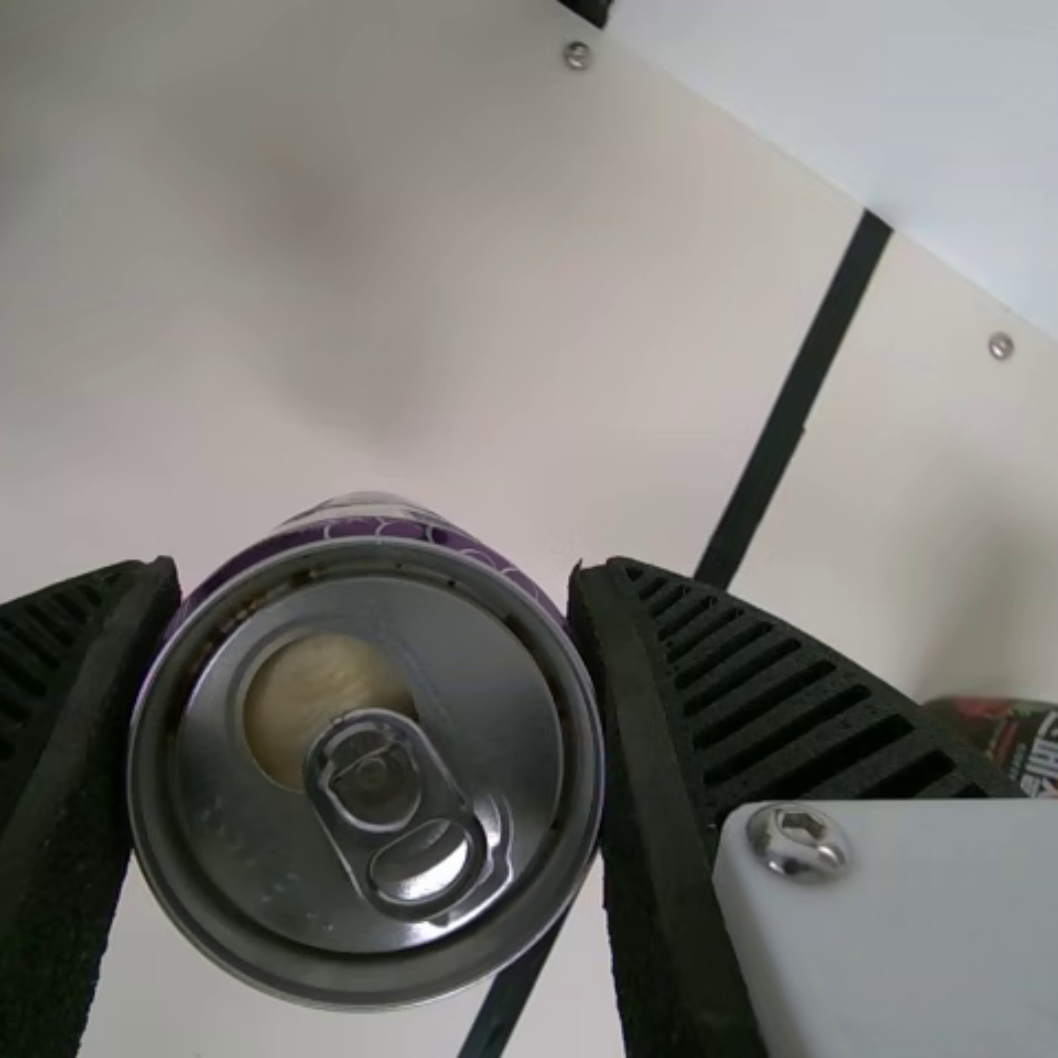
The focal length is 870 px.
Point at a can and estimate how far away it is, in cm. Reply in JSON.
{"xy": [366, 770], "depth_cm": 9.4}
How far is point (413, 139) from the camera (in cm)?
37.8
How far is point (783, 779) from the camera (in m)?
0.08
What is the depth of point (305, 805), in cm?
9.8
